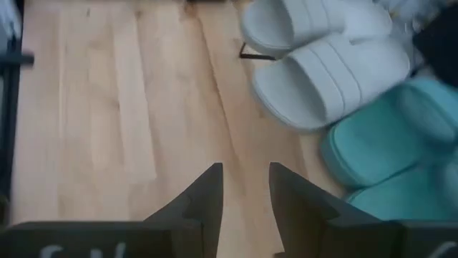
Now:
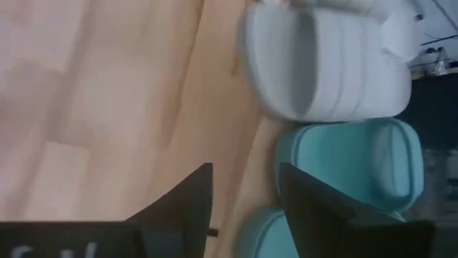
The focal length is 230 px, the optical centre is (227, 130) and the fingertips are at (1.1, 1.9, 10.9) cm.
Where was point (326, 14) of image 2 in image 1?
[301, 51]
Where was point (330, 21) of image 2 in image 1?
[306, 54]
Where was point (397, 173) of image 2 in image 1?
[438, 120]
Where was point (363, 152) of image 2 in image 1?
[396, 119]
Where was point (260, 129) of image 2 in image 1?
[302, 144]
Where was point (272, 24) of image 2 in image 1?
[270, 77]
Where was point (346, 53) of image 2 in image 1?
[329, 66]
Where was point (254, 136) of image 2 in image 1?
[302, 152]
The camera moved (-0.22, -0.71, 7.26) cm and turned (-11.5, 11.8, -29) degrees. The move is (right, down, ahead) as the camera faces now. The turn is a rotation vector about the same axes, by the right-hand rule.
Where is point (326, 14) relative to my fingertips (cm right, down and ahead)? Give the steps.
Same point in image 1: (301, 51)
Lens distortion: small
Without the rotation = (301, 51) rotated by (11.5, -11.8, 29) degrees = (297, 40)
Disparity in x = 297 − 326 = -29 px
Pixels from centre = 297 − 227 = 70 px
Depth = (focal length × move right − pixels from centre × move ahead) / disparity = (230 × (-0.22) − 70 × 7.26) / (-29) = (-50.6 − 508.2) / (-29) = -558.8 / (-29) = 19.3 cm
Right of the camera ≈ 8.5 cm
Down from the camera ≈ -9.8 cm
From the fingertips = (right, down, depth) − fingertips = (8.5, -9.8, 19.3) − (1.1, 1.9, 10.9) = (7.4, -11.7, 8.4) cm
If I closed now, would that point be between the fingertips? no
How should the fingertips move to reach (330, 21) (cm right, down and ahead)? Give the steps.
Same point in image 1: (306, 54)
Lens distortion: small
Without the rotation = (306, 54) rotated by (11.5, -11.8, 29) degrees = (299, 46)
Disparity in x = 299 − 330 = -31 px
Pixels from centre = 299 − 227 = 72 px
Depth = (focal length × move right − pixels from centre × move ahead) / disparity = (230 × (-0.22) − 72 × 7.26) / (-31) = (-50.6 − 522.72) / (-31) = -573.32 / (-31) = 18.5 cm
Right of the camera = (x − centre x) × depth / focal length = (330 − 227) × 18.5 / 230 = 8.3 cm
Down from the camera = (y − centre y) × depth / focal length = (21 − 130) × 18.5 / 230 = -8.8 cm
From the fingertips = (right, down, depth) − fingertips = (8.3, -8.8, 18.5) − (1.1, 1.9, 10.9) = (7.2, -10.7, 7.6) cm
If I closed now, would that point be between the fingertips? no
